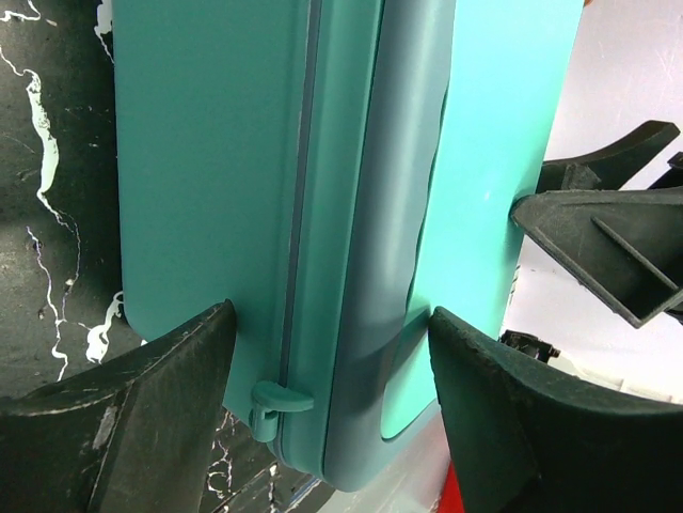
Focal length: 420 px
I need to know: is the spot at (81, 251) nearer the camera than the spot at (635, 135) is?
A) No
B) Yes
B)
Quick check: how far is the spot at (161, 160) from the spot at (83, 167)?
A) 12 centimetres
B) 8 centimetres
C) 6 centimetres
C)
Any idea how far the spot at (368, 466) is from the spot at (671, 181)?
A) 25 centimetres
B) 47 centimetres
A)
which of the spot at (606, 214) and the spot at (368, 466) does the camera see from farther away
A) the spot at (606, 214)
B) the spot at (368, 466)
A)
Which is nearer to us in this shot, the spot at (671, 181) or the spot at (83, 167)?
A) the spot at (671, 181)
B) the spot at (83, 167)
B)
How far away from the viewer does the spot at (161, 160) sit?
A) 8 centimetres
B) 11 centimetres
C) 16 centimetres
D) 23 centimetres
C)
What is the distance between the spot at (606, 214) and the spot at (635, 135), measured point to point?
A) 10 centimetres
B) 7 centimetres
A)
